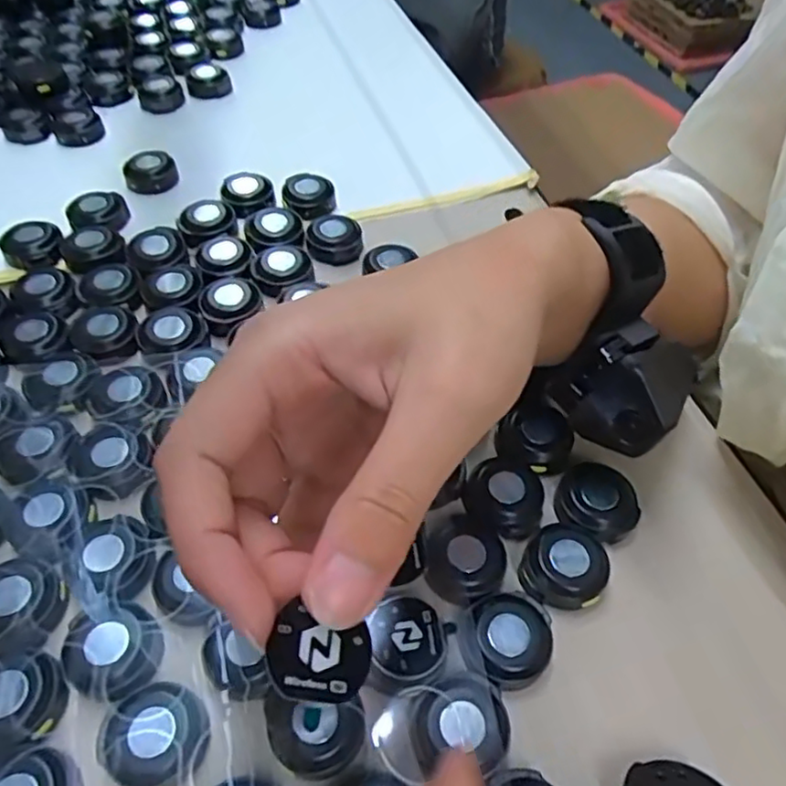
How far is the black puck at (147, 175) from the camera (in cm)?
37.1
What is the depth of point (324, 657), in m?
0.137
